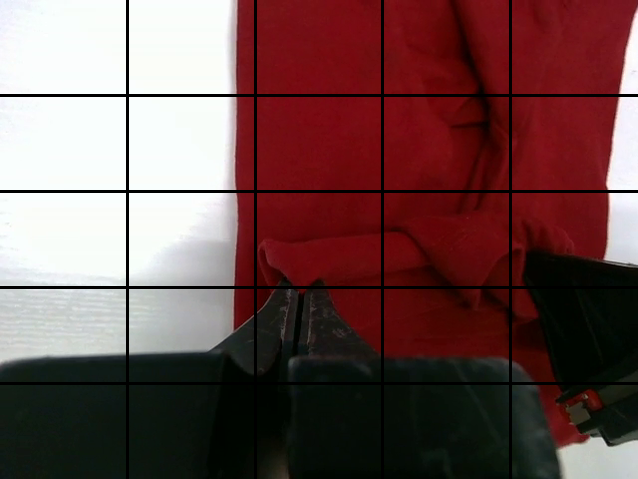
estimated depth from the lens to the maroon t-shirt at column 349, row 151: 19.4 centimetres.
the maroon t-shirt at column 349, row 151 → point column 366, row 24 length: 6.6 centimetres.
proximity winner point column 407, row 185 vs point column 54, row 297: Point column 54, row 297.
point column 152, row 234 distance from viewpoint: 17.4 centimetres.
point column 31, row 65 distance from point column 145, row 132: 4.9 centimetres.
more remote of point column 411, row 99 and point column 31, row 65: Point column 411, row 99.
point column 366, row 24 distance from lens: 19.7 centimetres.
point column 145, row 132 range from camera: 17.3 centimetres.
